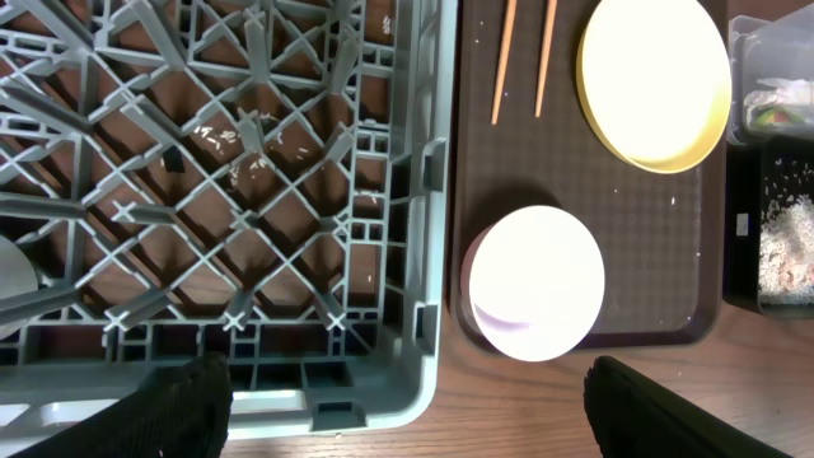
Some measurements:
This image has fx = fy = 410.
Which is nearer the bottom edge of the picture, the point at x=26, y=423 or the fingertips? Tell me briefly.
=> The point at x=26, y=423 is closer to the bottom edge than the fingertips.
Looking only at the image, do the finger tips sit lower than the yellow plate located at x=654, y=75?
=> Yes.
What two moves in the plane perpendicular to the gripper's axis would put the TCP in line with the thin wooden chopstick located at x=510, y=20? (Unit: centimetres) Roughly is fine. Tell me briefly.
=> Move the gripper 9 centimeters right and 8 centimeters up.
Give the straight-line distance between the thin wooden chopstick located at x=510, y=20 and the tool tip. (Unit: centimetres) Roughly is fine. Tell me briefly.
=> Around 35 centimeters, I'd say.
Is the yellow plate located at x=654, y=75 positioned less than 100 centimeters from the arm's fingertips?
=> yes
